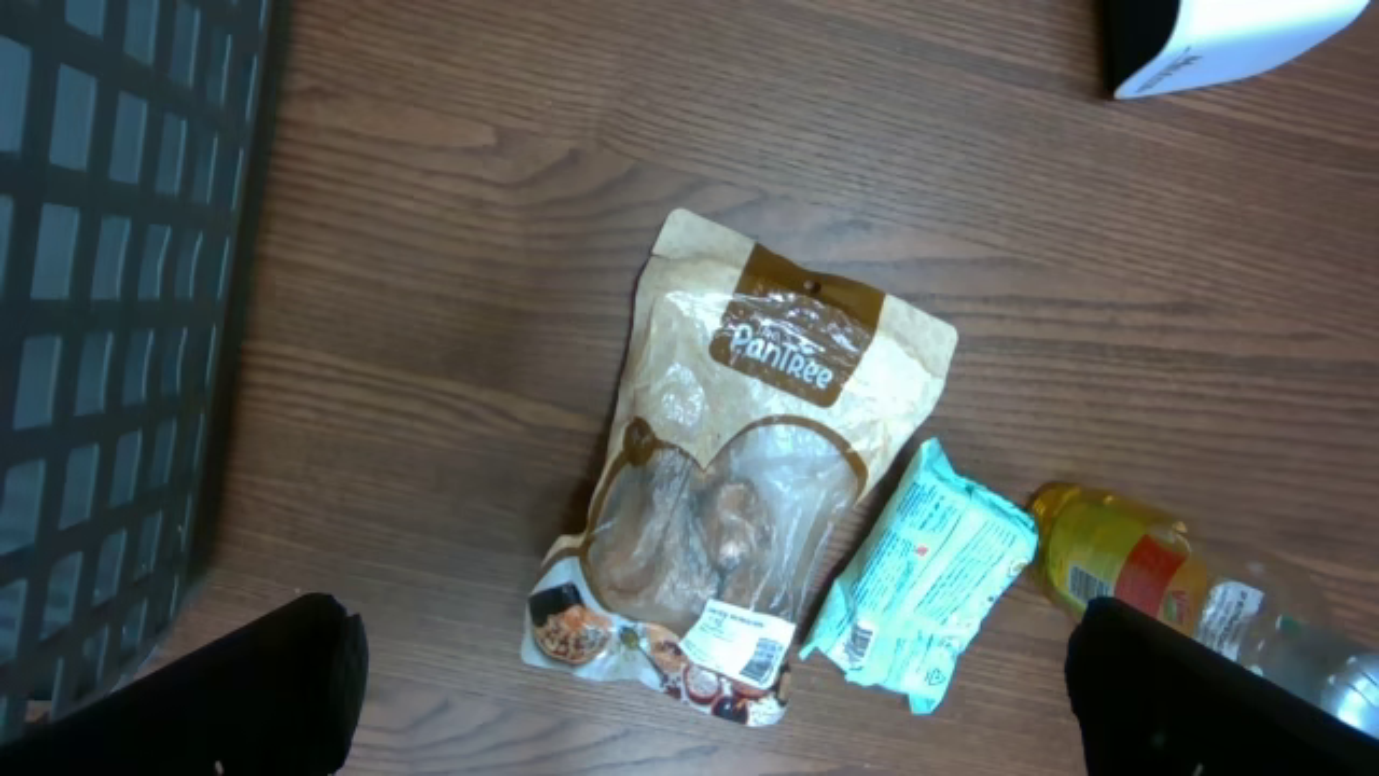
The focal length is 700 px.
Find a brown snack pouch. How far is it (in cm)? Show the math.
Position in the image: (787, 365)
Endpoints: (647, 683), (815, 275)
Apparent span = sqrt((815 - 647)**2 + (683 - 275)**2) = 441 px
True span ~ 21.1 cm
Depth = focal length * true span / apparent span = 700 * 21.1 / 441 = 33.5 cm
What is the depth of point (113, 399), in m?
0.23
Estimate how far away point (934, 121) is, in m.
0.34
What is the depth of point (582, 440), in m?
0.35
